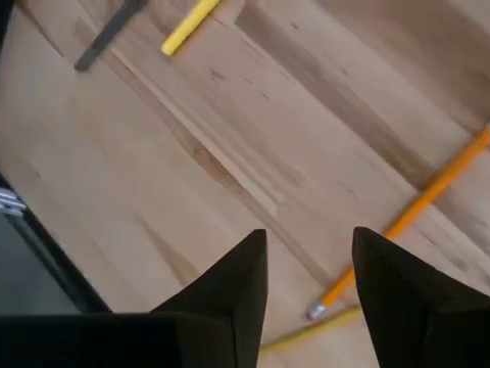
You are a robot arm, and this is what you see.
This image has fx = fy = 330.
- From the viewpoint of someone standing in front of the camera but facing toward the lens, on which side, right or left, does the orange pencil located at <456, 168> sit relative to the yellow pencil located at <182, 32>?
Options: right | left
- left
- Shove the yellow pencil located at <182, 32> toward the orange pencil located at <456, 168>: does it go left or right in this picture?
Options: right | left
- right
